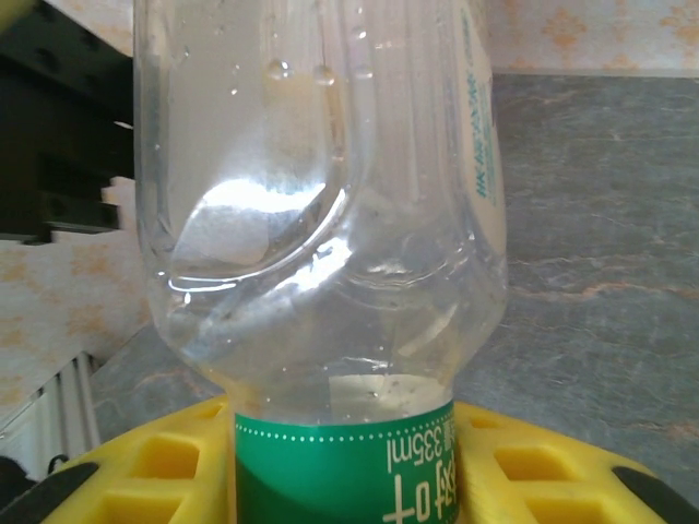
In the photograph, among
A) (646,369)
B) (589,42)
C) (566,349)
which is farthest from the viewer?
(589,42)

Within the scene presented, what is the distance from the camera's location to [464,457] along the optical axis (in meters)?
0.067

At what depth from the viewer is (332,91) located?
0.077 meters

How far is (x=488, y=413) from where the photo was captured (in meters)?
0.082

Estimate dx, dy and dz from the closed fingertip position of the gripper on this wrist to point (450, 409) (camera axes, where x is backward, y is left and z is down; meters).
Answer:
(0.020, -0.016, -0.009)

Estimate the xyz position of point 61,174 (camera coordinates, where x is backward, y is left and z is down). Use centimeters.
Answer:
(-12.5, 8.7, -2.5)

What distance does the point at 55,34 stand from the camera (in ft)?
0.389

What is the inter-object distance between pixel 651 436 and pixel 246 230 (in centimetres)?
28.8

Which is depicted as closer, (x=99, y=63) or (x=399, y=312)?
(x=399, y=312)

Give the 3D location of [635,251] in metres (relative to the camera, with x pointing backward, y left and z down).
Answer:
(-0.334, -0.222, -0.005)

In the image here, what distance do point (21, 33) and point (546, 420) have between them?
0.323 meters

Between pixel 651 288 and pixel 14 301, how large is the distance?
0.714 meters

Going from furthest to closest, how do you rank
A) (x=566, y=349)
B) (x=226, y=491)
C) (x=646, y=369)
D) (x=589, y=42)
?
(x=589, y=42) > (x=566, y=349) > (x=646, y=369) > (x=226, y=491)

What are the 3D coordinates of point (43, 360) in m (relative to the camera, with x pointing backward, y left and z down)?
(-0.606, 0.445, 0.147)

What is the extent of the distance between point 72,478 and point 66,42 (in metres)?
0.120

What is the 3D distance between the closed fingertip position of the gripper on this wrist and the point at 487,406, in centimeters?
24.6

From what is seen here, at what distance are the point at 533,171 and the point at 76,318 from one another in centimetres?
63.7

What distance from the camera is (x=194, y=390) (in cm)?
46.3

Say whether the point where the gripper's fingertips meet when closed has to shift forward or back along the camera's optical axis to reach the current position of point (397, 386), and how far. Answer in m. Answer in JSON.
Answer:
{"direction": "back", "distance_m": 0.025}

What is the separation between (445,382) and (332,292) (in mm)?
25

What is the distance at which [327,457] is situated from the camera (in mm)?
62

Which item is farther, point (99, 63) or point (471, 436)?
point (99, 63)

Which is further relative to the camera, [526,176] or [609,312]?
[526,176]

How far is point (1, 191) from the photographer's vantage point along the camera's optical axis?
9.9 centimetres

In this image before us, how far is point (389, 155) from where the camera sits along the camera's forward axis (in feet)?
0.255

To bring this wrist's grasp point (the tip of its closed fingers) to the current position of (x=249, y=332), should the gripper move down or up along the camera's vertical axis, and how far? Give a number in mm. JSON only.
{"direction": "up", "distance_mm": 23}

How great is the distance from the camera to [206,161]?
7.9cm
